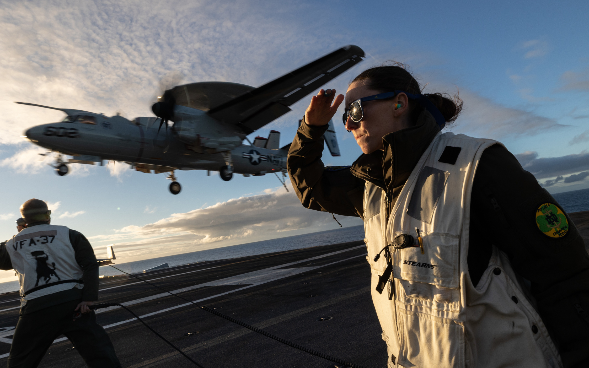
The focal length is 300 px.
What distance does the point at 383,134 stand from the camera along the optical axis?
1.56 meters

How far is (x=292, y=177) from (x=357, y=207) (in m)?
0.49

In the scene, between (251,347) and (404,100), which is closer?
(404,100)

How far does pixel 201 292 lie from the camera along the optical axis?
9076mm

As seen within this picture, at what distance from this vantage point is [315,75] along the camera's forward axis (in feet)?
53.4

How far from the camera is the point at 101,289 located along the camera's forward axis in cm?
1324

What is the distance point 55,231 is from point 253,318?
3.56 m

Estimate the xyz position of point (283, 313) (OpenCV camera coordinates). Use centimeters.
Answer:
(-20, 249, 578)

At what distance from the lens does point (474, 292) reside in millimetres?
1058

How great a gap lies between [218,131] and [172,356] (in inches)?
586

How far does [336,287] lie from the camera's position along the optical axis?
7.33 metres

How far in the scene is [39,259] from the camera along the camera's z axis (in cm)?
351

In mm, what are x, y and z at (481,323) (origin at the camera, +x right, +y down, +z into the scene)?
(709, 527, 1108)

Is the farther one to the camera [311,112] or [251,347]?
[251,347]

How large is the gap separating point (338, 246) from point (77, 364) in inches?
656

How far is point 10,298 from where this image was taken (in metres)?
14.5

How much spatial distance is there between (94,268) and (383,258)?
3.68m

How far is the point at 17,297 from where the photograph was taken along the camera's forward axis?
14407mm

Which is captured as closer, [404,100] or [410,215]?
[410,215]

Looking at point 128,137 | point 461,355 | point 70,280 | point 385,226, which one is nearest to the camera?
point 461,355

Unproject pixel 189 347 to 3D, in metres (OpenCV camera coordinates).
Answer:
(-1.56, 2.46, 4.56)

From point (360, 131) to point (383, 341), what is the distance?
11.2ft

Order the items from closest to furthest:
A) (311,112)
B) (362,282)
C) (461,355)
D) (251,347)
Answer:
(461,355), (311,112), (251,347), (362,282)
